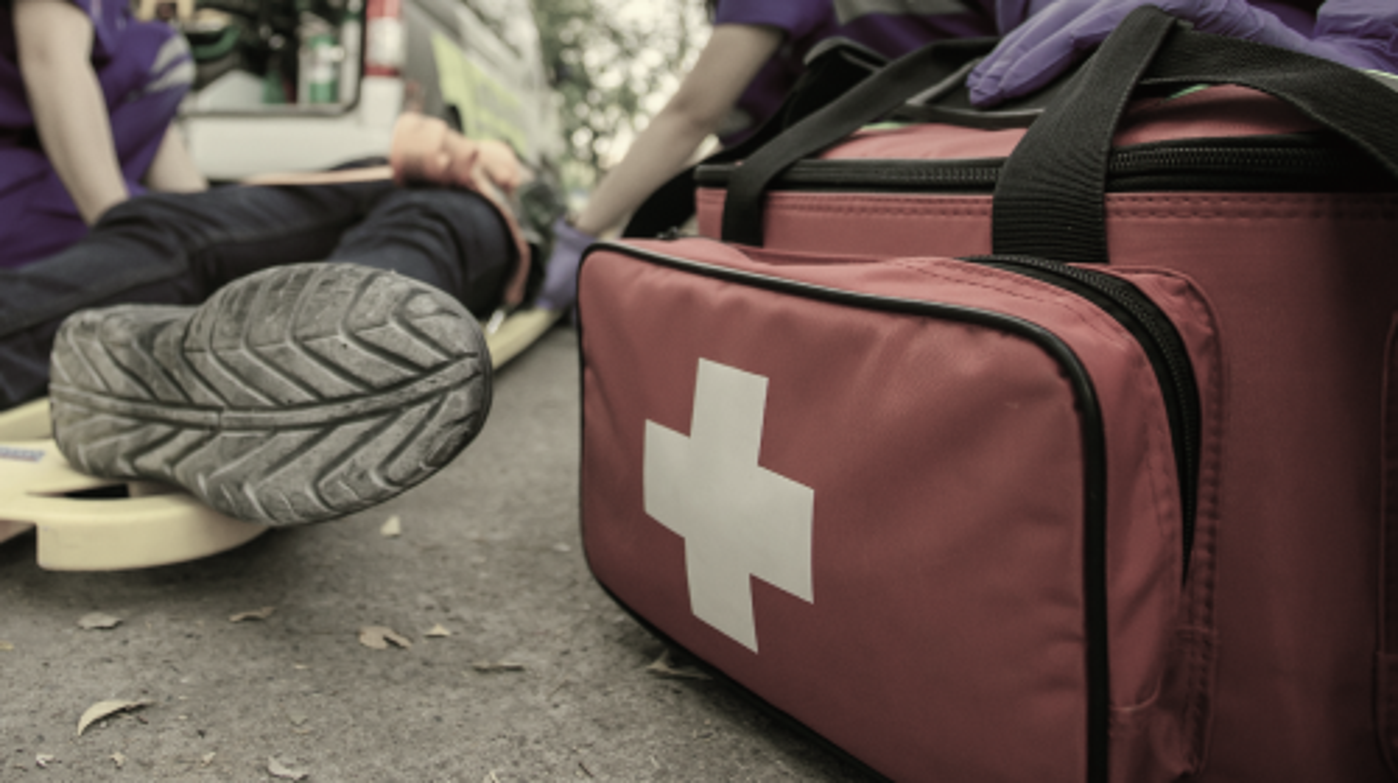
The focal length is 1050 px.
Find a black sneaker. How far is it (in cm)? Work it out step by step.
Location: (275, 392)
Edge pixels: (57, 404), (487, 381)
Span in pixels = sqrt((487 - 57)^2 + (404 - 381)^2) = 431 px
Actual span: about 25.1 cm
Depth = focal length * actual span / span in pixels = 1050 * 25.1 / 431 = 61.1 cm
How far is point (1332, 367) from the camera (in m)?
0.444
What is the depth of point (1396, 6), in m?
0.520
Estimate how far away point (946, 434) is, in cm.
43.8
